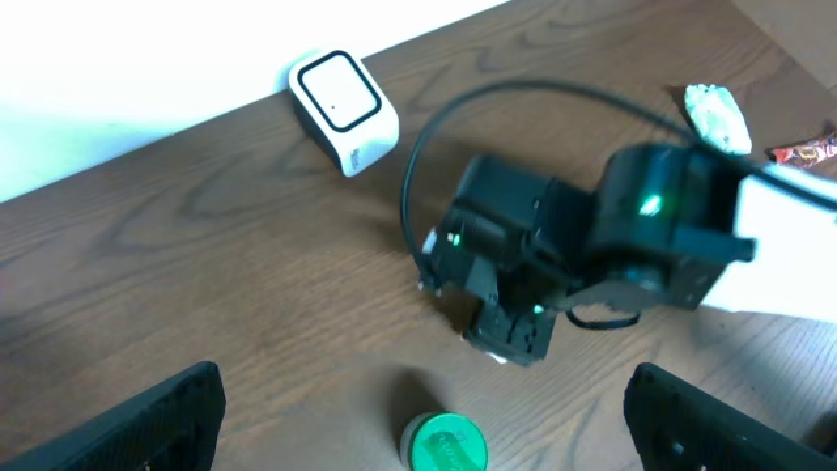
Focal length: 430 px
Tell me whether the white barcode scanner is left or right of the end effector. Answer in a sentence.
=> Compared with the jaws, the white barcode scanner is off to the left.
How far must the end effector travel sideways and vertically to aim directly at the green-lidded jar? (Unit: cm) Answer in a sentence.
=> The sideways and vertical offset from the gripper's axis to the green-lidded jar is 2 cm right and 24 cm down.
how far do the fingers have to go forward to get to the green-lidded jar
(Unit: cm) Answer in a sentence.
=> Along the gripper's pointing direction, the green-lidded jar lies ahead of the fingertips by 17 cm.
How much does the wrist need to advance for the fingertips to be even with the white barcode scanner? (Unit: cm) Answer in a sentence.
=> Looking down the gripper's axis, the fingertips are behind the white barcode scanner by 42 cm.
